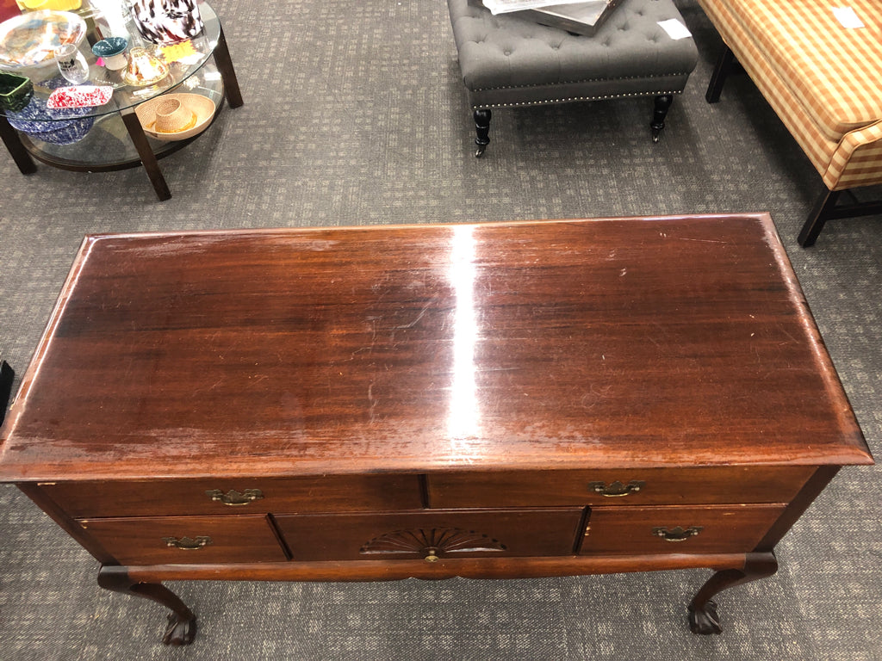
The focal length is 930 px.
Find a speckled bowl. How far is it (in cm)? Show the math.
Position in the image: (55, 129)
Edge pixels: (6, 117), (90, 126)
Apparent span = sqrt((90 - 6)^2 + (126 - 117)^2) = 84 px
Real span: about 26.4 cm
Distance = focal length * real span / apparent span = 930 * 26.4 / 84 = 292.3 cm
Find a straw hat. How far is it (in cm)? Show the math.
Position in the image: (176, 115)
Edge pixels: (139, 120), (214, 110)
Apparent span = sqrt((214 - 139)^2 + (120 - 110)^2) = 76 px
Real span: about 25.6 cm
Distance = focal length * real span / apparent span = 930 * 25.6 / 76 = 313.3 cm
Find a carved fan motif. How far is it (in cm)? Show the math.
Position in the image: (431, 542)
Edge pixels: (359, 551), (504, 544)
Apparent span = sqrt((504 - 359)^2 + (551 - 544)^2) = 145 px
Real span: about 29.7 cm
Distance = focal length * real span / apparent span = 930 * 29.7 / 145 = 190.5 cm
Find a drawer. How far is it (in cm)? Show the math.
Position in the image: (618, 487)
Edge pixels: (430, 490), (813, 472)
Apparent span = sqrt((813 - 430)^2 + (490 - 472)^2) = 383 px
Real span: about 71.1 cm
Distance = focal length * real span / apparent span = 930 * 71.1 / 383 = 172.6 cm
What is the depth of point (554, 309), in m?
1.842
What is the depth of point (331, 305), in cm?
186.4
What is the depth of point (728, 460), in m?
1.644
